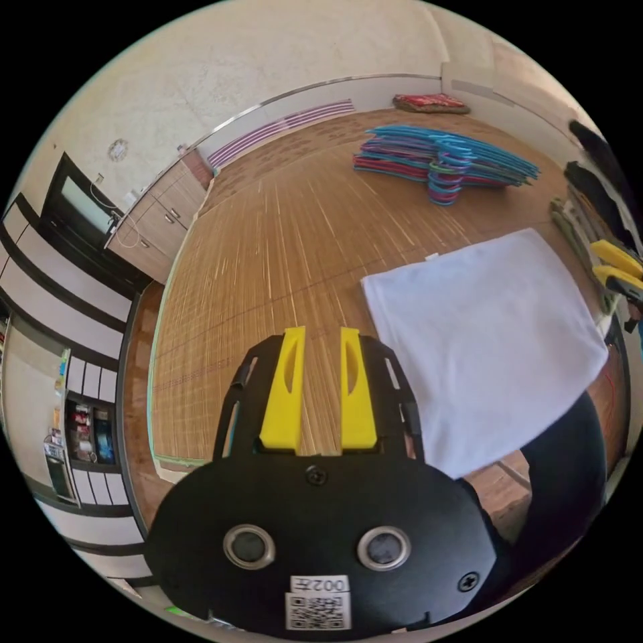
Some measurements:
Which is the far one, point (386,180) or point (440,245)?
Point (386,180)
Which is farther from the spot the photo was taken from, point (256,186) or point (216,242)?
Point (256,186)
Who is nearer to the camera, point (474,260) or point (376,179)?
Point (474,260)
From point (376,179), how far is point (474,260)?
0.405 metres
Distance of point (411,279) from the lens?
0.293 metres
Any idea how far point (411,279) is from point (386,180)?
0.398 metres
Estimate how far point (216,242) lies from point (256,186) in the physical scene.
0.382 metres
